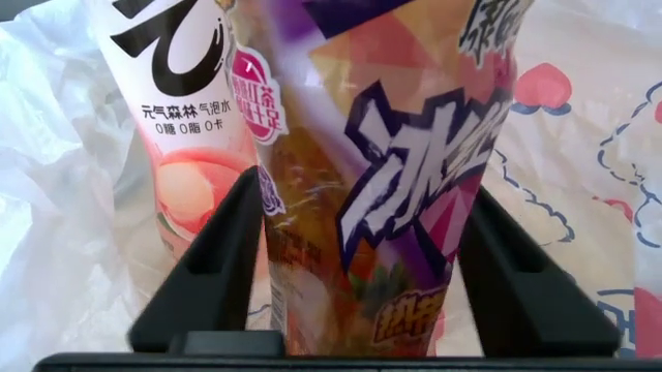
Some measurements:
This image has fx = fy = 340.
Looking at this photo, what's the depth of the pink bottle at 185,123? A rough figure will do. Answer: 12 cm
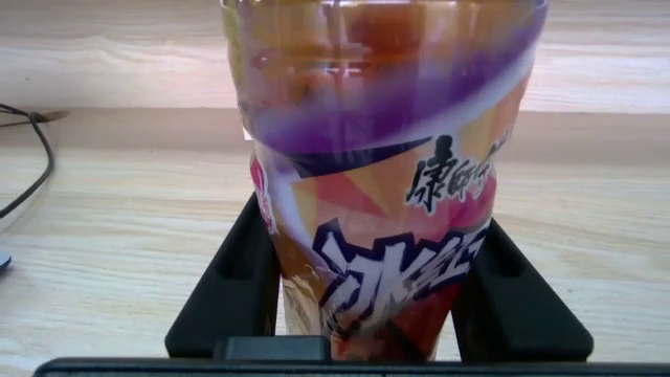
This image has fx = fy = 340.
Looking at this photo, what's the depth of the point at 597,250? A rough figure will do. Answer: 24 cm
